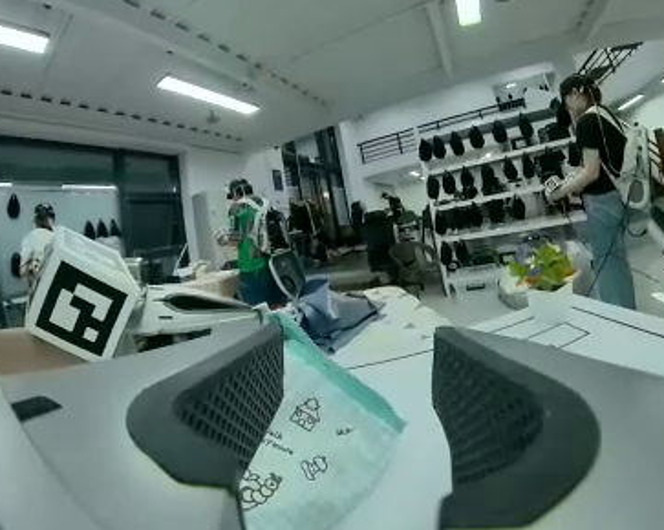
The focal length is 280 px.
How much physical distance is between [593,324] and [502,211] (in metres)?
2.63

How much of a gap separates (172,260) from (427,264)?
12.042 ft

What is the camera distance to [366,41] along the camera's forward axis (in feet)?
7.27

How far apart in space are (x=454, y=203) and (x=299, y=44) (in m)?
2.34

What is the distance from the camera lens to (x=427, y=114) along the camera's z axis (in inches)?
175.46

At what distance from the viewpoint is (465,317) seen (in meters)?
2.29

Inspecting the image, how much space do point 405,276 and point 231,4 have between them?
10.523ft

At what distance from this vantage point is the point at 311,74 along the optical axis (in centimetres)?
277.0

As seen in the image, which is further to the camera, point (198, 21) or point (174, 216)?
point (174, 216)

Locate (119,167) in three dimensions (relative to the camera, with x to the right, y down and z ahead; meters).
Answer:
(-3.062, -1.208, 3.302)

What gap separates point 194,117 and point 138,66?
1.36 metres

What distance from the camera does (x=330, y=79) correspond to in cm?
295.8

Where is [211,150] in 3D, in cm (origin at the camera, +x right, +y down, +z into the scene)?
(-199.9, -175.5, 406.0)

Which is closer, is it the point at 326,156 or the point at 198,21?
the point at 198,21

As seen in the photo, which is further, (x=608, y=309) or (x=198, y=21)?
(x=198, y=21)

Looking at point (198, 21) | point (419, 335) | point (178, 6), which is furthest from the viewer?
point (198, 21)

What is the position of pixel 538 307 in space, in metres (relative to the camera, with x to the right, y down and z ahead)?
(0.389, 0.102, 0.460)

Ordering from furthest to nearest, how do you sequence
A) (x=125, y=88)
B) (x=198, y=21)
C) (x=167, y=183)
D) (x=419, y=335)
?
(x=167, y=183) → (x=125, y=88) → (x=198, y=21) → (x=419, y=335)

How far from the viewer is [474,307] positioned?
233.1cm

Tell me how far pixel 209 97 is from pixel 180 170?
1.98m

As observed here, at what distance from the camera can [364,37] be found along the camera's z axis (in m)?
2.15

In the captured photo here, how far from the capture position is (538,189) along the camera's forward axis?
2.31m

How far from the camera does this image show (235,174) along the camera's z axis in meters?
4.47
